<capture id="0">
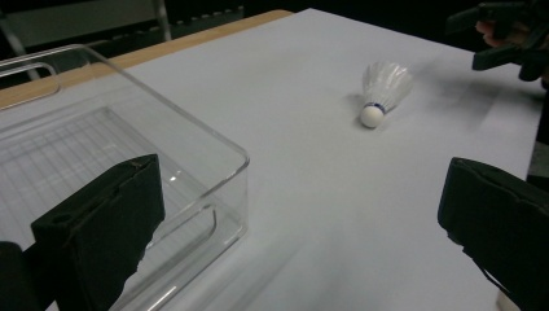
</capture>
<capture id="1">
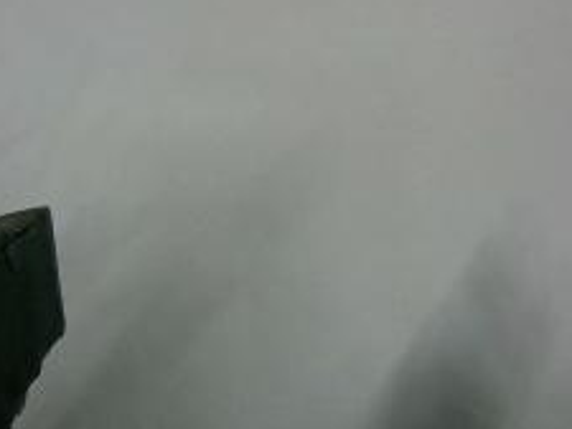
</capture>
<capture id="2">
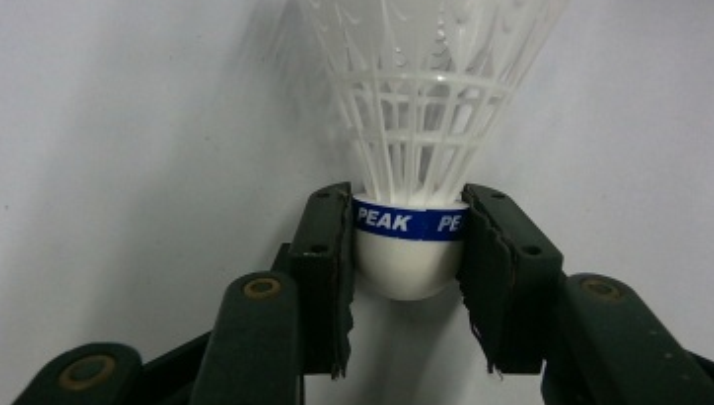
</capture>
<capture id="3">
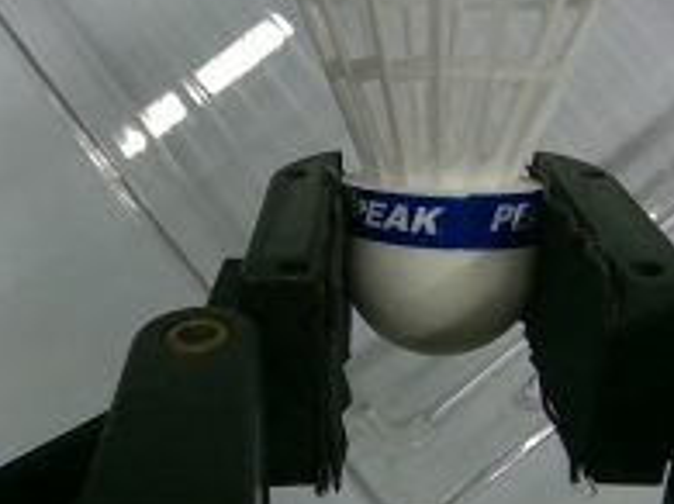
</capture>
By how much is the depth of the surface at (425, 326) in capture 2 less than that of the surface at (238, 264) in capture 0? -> 9.6 cm
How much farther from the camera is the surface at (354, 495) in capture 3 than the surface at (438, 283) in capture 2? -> 12.8 cm
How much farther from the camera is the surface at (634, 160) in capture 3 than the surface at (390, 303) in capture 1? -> 9.3 cm
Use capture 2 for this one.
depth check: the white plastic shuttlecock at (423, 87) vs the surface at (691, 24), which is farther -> the surface at (691, 24)
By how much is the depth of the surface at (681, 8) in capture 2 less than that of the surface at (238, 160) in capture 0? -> 6.7 cm
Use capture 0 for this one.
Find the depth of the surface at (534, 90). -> 44.0 cm
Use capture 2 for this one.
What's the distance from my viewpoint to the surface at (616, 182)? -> 11.7 cm
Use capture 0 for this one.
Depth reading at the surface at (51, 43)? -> 141.5 cm
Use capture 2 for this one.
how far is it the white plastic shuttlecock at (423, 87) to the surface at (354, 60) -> 1.3 cm
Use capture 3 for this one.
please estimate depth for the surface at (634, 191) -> 21.6 cm
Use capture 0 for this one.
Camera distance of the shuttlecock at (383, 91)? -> 33.5 cm
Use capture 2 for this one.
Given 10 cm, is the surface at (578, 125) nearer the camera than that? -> no
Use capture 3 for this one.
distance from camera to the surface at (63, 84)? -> 22.6 cm
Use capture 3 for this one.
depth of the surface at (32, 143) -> 22.5 cm
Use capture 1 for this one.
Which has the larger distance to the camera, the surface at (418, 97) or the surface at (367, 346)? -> the surface at (418, 97)
